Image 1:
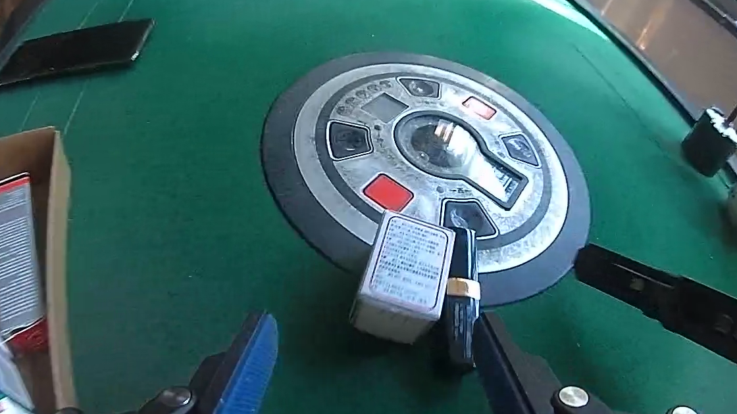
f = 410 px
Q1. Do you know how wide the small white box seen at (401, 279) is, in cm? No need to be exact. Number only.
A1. 3

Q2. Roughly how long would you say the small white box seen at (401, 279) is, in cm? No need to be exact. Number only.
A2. 5

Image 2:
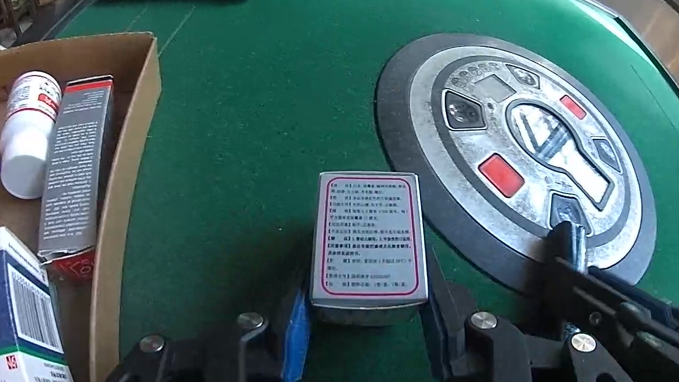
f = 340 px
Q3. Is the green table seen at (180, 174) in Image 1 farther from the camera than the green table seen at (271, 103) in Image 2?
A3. yes

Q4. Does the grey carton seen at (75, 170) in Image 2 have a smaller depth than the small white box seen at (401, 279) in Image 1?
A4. yes

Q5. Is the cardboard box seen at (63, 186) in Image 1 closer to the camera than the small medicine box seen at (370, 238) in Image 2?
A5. no

